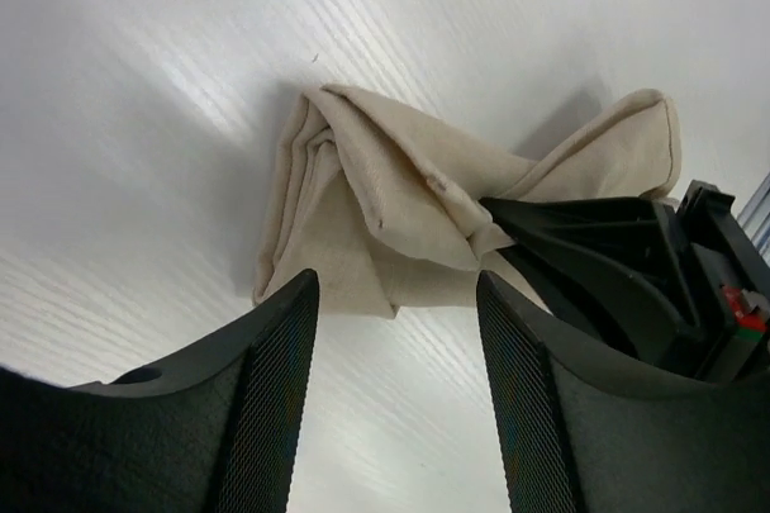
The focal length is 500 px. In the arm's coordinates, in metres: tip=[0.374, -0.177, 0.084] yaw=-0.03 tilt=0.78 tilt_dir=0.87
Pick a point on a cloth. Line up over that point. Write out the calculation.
Cloth: at (381, 185)
Going straight down, the gripper lands at: (319, 234)
Offset right in the picture ≈ 0.014 m
Offset up in the picture ≈ 0.022 m
Picture right, in the arm's axes = (cos(yaw), sin(yaw)) = (cos(-0.03), sin(-0.03)) = (1.000, -0.030)
Picture up, in the arm's axes = (-sin(yaw), cos(yaw)) = (0.030, 1.000)
Move = offset right × picture right + offset up × picture up = 0.014 × (1.000, -0.030) + 0.022 × (0.030, 1.000) = (0.015, 0.022) m
New position = tip + move = (0.374, -0.177) + (0.015, 0.022) = (0.389, -0.155) m
Length of the move = √(0.015² + 0.022²) = 0.027 m
Lined up already (within 0.02 m)? 0.027 ≥ 0.02, so no
